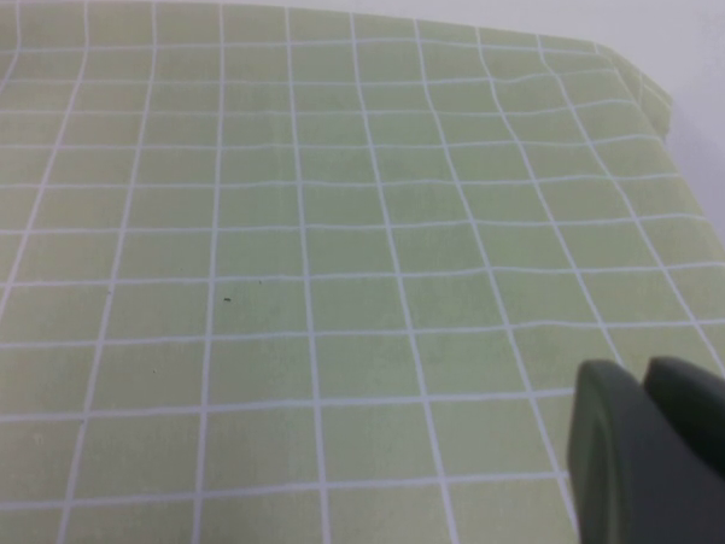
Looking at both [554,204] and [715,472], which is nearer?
[715,472]

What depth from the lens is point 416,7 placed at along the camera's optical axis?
1.878 ft

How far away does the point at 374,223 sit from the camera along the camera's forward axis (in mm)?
408

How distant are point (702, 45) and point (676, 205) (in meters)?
0.223

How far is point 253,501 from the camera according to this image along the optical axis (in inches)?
10.99

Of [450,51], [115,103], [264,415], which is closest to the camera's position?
[264,415]

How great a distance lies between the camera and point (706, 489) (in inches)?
3.05

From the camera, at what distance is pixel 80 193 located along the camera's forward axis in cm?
40.6

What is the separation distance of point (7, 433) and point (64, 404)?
0.077 ft

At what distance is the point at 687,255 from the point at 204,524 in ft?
0.960

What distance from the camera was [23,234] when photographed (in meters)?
0.378

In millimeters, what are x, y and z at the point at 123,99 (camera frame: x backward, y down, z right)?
(-480, -114, -158)

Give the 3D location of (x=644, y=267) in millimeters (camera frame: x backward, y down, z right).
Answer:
(-397, -3, 153)

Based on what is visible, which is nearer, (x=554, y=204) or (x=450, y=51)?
(x=554, y=204)

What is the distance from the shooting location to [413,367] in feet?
1.096

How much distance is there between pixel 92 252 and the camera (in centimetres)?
37.3

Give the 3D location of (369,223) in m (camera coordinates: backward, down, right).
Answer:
(-0.408, -0.027, 0.004)

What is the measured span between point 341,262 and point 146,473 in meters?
0.148

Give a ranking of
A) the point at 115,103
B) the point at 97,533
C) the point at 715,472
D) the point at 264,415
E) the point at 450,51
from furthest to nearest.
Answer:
the point at 450,51, the point at 115,103, the point at 264,415, the point at 97,533, the point at 715,472

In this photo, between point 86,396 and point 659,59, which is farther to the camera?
point 659,59

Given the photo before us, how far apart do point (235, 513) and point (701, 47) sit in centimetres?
52.4

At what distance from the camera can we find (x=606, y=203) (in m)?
0.437
